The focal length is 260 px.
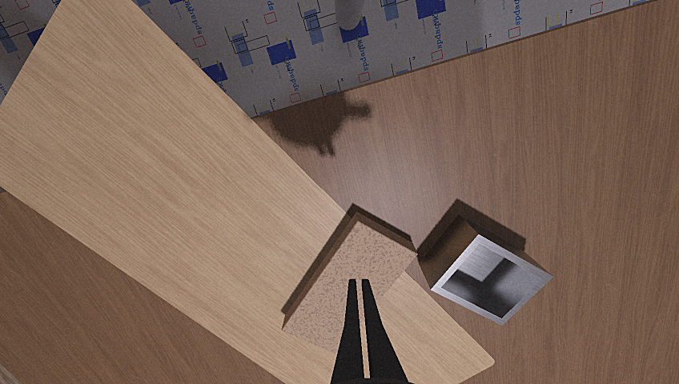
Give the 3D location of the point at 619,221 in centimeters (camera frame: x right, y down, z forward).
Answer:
(30.5, 3.2, 28.5)

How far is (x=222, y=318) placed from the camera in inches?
13.32

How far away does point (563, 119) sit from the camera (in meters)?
0.248

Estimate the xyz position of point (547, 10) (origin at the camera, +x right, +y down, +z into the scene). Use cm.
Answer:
(74.1, -64.7, 93.0)

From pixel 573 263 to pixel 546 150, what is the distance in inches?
5.86

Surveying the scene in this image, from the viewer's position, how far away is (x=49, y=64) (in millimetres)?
236

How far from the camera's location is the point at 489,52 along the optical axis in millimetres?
229

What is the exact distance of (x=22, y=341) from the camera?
0.356 m

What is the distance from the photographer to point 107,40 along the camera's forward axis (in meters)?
0.229

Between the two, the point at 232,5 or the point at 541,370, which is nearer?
the point at 541,370

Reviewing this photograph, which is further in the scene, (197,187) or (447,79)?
(197,187)

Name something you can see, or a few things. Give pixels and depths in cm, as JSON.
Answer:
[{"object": "box", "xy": [330, 279], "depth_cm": 28.6}, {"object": "tray", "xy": [482, 271], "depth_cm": 30.6}]

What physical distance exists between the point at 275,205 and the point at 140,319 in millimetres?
251

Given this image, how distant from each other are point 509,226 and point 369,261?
0.160 meters

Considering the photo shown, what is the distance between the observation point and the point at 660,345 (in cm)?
34.7

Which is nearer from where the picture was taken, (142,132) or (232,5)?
(142,132)

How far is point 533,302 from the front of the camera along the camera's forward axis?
325 mm

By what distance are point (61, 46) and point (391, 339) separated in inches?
18.42
